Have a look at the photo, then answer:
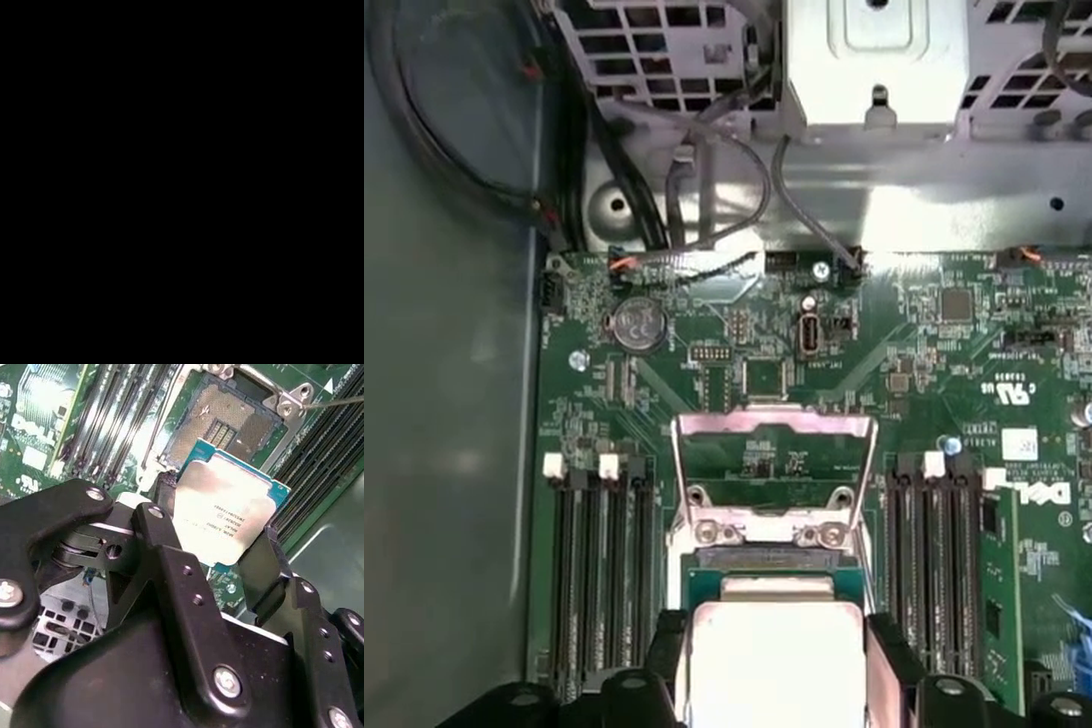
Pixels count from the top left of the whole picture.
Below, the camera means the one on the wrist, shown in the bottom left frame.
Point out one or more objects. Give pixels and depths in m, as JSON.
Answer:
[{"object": "cpu", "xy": [222, 510], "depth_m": 0.143}]

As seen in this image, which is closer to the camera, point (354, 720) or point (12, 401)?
point (354, 720)

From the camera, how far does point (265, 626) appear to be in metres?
0.12

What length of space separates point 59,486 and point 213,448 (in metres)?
0.07

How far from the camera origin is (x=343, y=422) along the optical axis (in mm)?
190

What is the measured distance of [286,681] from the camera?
0.264 ft

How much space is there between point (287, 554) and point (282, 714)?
0.619ft

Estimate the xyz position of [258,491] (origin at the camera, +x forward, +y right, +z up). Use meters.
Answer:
(0.139, 0.032, 0.023)

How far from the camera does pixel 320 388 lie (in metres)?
0.18

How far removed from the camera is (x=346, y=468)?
20.5 centimetres

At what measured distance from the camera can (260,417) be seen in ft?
0.62

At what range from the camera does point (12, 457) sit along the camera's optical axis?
212 millimetres

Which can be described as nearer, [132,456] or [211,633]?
[211,633]

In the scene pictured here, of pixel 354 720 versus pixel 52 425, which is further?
pixel 52 425

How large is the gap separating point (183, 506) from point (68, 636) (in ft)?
0.67

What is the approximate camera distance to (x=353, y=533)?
20.0 cm

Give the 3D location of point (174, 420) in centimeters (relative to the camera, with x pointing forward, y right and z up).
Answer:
(19.3, -0.4, 7.3)
